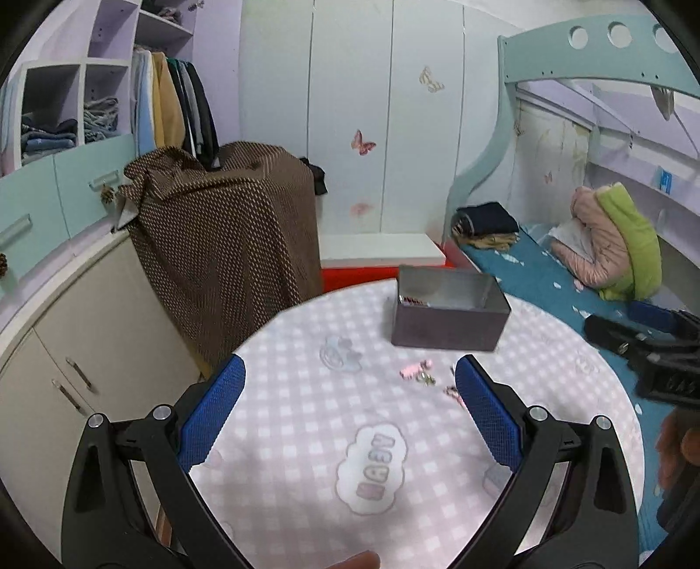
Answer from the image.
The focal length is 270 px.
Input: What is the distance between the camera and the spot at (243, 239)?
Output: 24.6 inches
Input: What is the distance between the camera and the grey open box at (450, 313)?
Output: 11.4 inches
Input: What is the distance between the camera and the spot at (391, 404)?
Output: 10.1 inches
